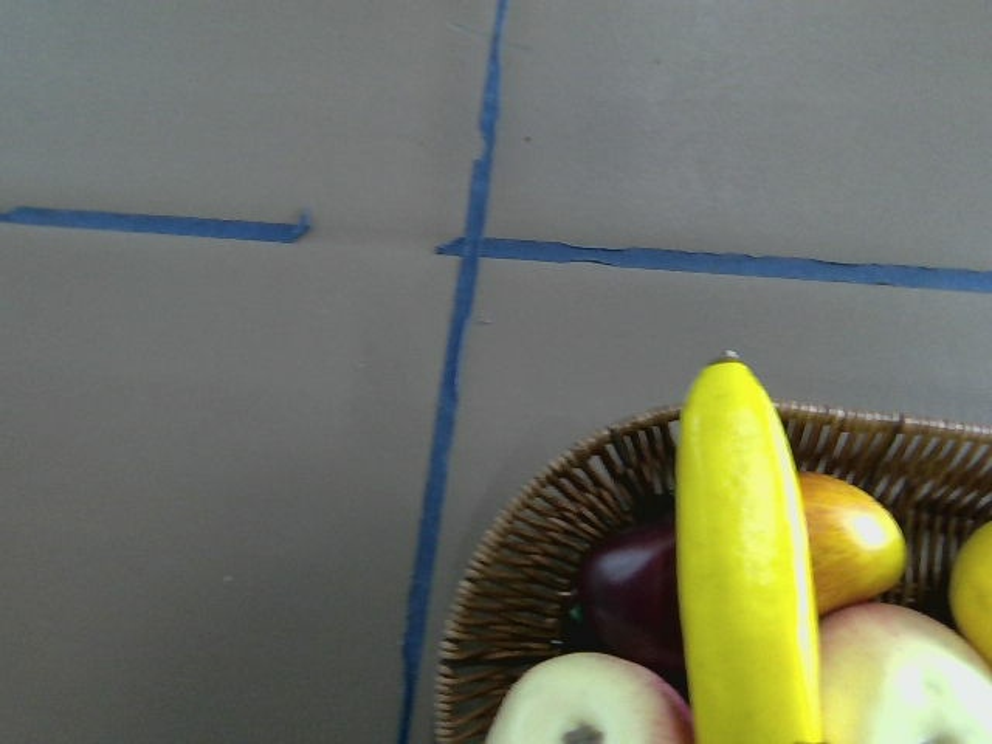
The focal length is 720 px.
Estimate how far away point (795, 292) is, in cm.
33.0
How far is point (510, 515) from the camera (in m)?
0.29
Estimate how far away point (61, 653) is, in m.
0.35
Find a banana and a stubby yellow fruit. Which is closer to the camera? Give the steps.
Banana: pixel (746, 577), depth ≈ 21.7 cm
Stubby yellow fruit: pixel (856, 538), depth ≈ 25.7 cm
Comparison: 21.7 < 25.7
Closer to the camera: banana
